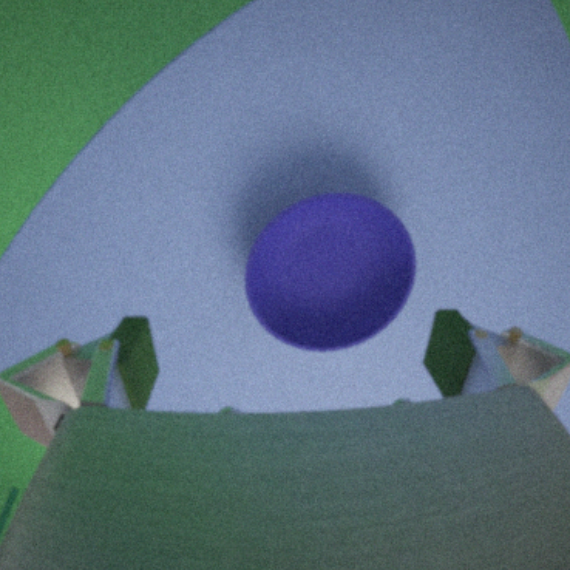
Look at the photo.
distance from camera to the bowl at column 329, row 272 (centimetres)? It's 21.5 cm away.
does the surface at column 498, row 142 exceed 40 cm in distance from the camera no
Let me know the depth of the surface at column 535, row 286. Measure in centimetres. 24.2 cm.
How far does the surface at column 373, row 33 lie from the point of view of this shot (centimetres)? The camera is 15.4 cm from the surface at column 373, row 33.
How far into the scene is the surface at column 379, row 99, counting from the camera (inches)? 6.8 in from the camera.
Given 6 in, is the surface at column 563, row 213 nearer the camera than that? no
